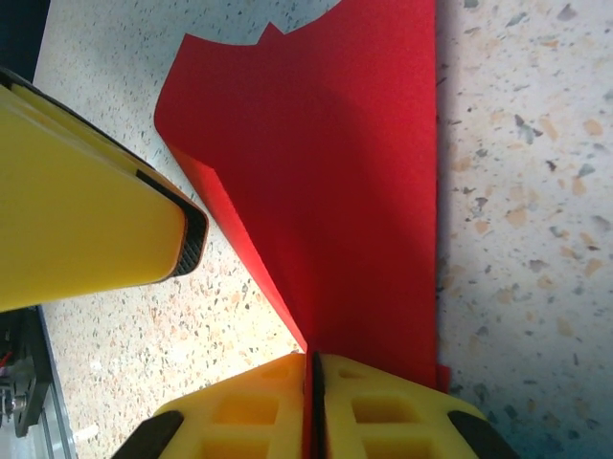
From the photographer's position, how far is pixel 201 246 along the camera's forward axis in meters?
0.09

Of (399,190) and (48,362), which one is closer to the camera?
(399,190)

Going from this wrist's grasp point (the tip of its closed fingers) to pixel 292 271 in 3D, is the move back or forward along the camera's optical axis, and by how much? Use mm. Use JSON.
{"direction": "forward", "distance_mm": 19}

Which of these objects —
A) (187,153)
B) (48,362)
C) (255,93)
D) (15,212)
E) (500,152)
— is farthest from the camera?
(48,362)

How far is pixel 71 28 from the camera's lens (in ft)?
1.17

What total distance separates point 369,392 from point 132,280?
50 millimetres

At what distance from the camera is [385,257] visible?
0.300 ft

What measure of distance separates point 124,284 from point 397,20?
0.294 feet

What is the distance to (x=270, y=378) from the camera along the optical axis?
0.08 m

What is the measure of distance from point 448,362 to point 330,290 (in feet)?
0.11

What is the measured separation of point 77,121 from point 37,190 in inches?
2.29

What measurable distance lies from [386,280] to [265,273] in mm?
45

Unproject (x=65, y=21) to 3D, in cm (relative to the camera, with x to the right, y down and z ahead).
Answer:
(-24.5, -21.5, 37.5)

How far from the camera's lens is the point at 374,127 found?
0.10 m

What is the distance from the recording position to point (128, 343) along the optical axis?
0.19m

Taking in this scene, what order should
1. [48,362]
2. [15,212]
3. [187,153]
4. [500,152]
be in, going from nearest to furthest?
1. [15,212]
2. [500,152]
3. [187,153]
4. [48,362]

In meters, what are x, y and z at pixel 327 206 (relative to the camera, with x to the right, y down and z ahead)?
(0.005, -0.008, 0.105)

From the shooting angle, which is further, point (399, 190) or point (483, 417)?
point (399, 190)

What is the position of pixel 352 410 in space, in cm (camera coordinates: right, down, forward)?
(0.8, 3.1, 6.6)

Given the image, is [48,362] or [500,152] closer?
[500,152]

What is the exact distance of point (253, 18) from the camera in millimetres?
145

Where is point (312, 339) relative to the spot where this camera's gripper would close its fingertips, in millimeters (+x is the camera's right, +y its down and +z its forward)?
(0, -5, 11)

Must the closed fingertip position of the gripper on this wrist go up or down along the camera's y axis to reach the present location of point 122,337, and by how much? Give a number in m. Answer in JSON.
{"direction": "down", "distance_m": 0.021}

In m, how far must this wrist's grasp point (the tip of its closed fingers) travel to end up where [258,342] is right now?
0.04

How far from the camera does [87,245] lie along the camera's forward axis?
0.212ft

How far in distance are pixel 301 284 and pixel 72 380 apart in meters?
0.23

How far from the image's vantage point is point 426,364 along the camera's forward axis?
3.23 inches
